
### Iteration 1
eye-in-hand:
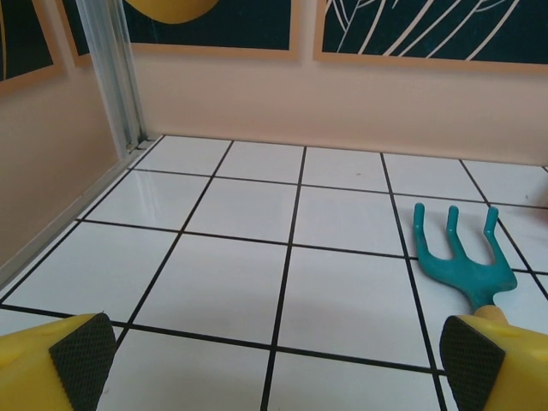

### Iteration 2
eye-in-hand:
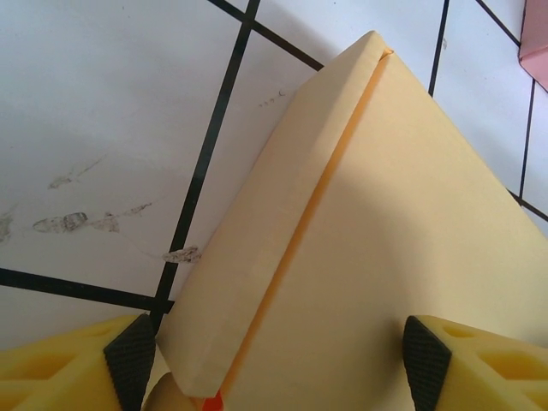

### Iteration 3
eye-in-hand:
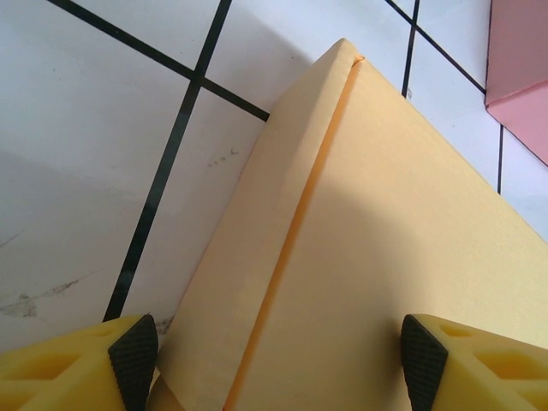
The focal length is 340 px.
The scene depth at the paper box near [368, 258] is 3.6 inches.
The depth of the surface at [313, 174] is 3.3 inches.
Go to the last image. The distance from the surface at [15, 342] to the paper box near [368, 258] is 3.6 inches.
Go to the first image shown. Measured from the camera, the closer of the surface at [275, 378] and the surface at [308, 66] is the surface at [275, 378].
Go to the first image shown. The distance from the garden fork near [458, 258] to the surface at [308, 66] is 11.6 inches.
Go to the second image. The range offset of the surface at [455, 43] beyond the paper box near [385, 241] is 3.6 inches.
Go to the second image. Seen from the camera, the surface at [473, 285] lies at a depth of 4.5 inches.
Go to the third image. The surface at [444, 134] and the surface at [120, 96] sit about 6.7 inches from each other.
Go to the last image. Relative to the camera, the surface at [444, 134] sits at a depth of 7.5 inches.
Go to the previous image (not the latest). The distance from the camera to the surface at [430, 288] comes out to 4.0 inches.
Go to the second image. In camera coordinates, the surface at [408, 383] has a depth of 3.8 inches.
